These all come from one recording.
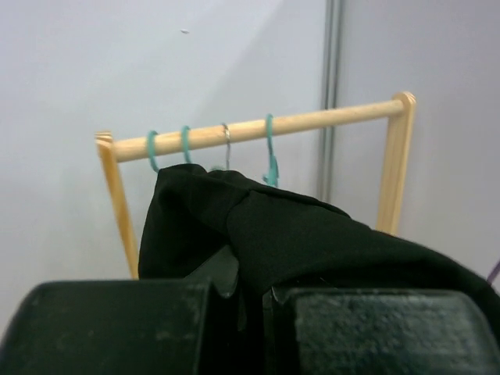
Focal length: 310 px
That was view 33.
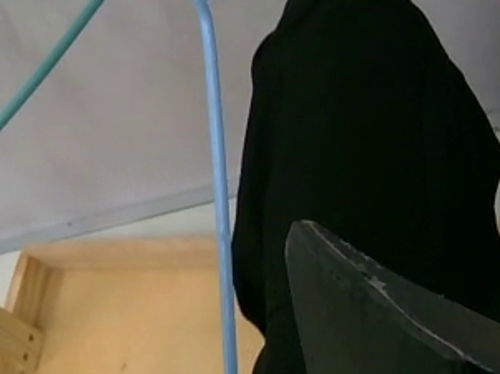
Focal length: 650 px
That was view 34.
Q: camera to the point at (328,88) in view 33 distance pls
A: around 79.1 centimeters
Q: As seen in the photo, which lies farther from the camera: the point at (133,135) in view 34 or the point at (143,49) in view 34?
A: the point at (133,135) in view 34
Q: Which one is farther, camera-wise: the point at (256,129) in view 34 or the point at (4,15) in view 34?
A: the point at (4,15) in view 34
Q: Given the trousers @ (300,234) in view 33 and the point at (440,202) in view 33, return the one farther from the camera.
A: the point at (440,202) in view 33
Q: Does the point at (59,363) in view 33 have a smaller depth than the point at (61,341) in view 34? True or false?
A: true
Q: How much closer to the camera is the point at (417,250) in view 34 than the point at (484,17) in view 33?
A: 17.6 centimeters
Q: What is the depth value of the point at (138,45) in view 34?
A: around 58.3 centimeters
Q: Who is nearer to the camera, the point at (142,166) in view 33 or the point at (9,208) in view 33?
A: the point at (9,208) in view 33
